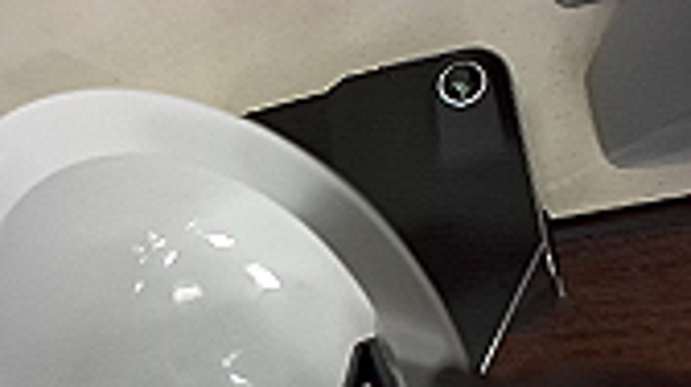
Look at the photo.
Input: Tell me the distance from the viewpoint to the glossy white bowl at 178,249. [m] No need to be exact.
Output: around 0.18 metres
Input: Which one's nearer, the point at 384,142 or the point at 129,319?
Output: the point at 129,319
Input: depth from camera for the point at 285,360
[m] No need to be exact.
Output: around 0.17 metres
Input: Please give distance of the glossy white bowl at 178,249 from the point at 34,240. [m] No need to be exact.
Output: around 0.06 metres
Input: Tell me if the point at 289,207 is farther away than the point at 34,240.
Output: no
Input: What distance is the point at 232,224 from the camera at, in m? No need to be exact.
Output: around 0.17 metres
Input: camera to the point at 96,137 distance pls
[m] No need to be exact.
Output: around 0.15 metres
